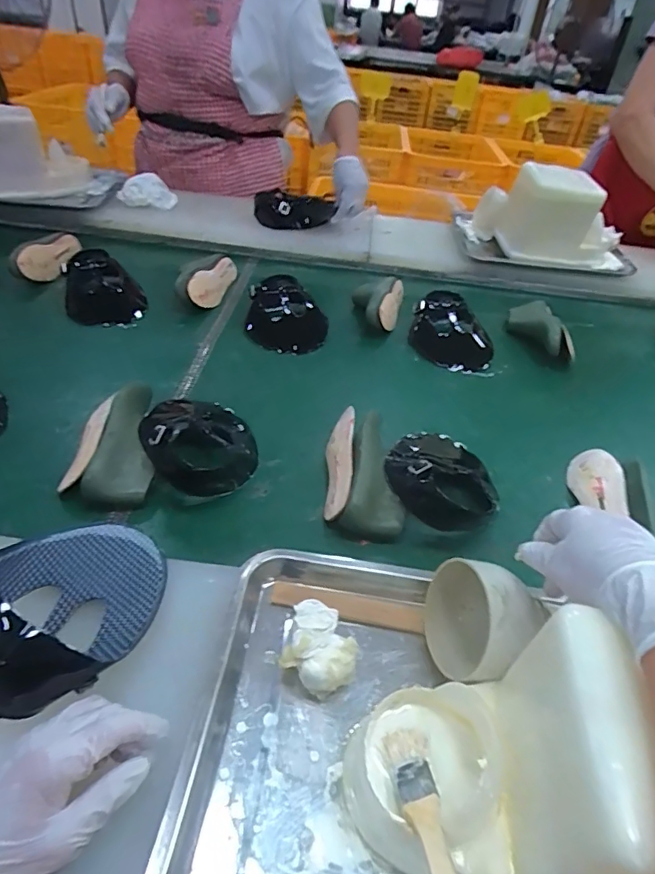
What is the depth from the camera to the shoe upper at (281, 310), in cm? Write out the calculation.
Opposite edges: (244, 322), (328, 322)
Actual size across the view ≈ 15.2 cm
Apparent size = 328 - 244 = 84 px
Focal length ≈ 510 px
Distance from the camera = focal length · actual size / apparent size = 510 · 15.2 / 84 = 92.3 cm
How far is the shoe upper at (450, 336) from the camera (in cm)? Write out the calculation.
Opposite edges: (407, 339), (490, 339)
Actual size across the view ≈ 14.9 cm
Apparent size = 490 - 407 = 83 px
Distance from the camera = focal length · actual size / apparent size = 510 · 14.9 / 83 = 91.6 cm
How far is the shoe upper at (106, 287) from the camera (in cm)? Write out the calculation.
Opposite edges: (64, 301), (148, 301)
Actual size across the view ≈ 15.6 cm
Apparent size = 148 - 64 = 84 px
Distance from the camera = focal length · actual size / apparent size = 510 · 15.6 / 84 = 94.7 cm
